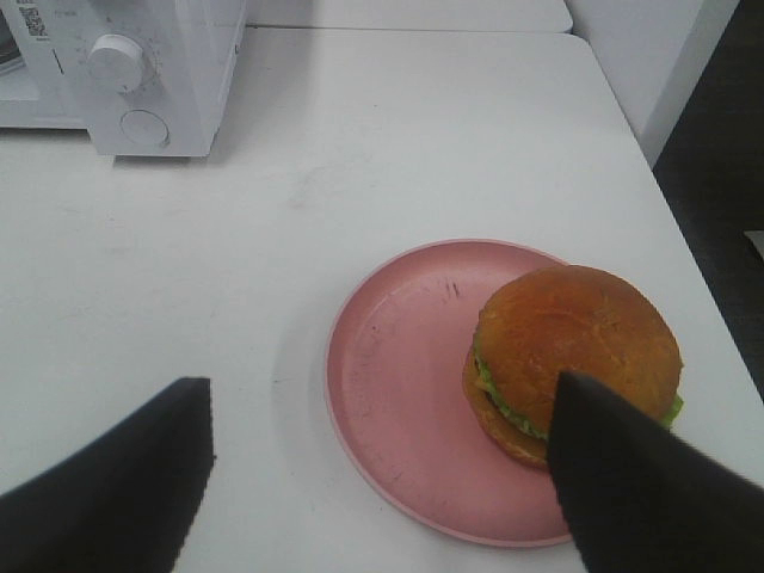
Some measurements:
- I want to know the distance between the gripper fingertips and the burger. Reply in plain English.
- It measures 20.7 cm.
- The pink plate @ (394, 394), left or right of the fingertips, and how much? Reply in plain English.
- About 1.2 cm right.
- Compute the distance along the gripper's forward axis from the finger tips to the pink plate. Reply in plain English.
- Something like 22.9 cm.
